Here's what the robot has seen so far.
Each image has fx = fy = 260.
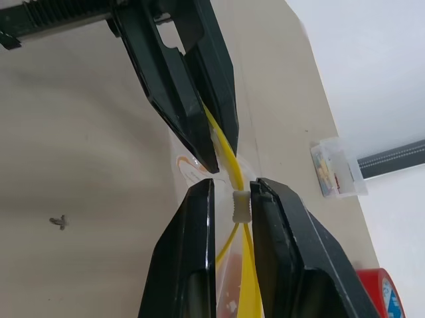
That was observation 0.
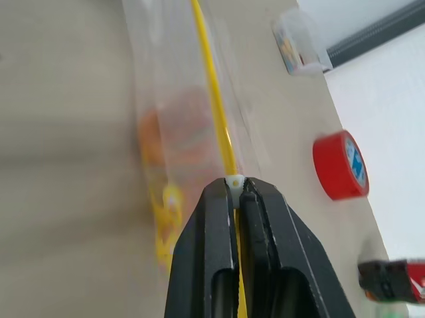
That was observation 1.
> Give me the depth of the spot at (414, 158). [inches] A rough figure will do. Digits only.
25
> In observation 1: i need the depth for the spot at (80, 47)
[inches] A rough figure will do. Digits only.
7
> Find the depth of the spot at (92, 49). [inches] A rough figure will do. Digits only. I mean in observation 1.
7
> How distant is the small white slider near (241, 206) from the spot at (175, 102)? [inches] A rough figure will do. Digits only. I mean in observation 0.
2
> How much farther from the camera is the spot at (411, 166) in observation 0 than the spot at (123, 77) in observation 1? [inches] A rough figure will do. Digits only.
19
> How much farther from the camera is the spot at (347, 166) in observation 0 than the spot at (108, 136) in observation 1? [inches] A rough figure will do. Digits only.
12
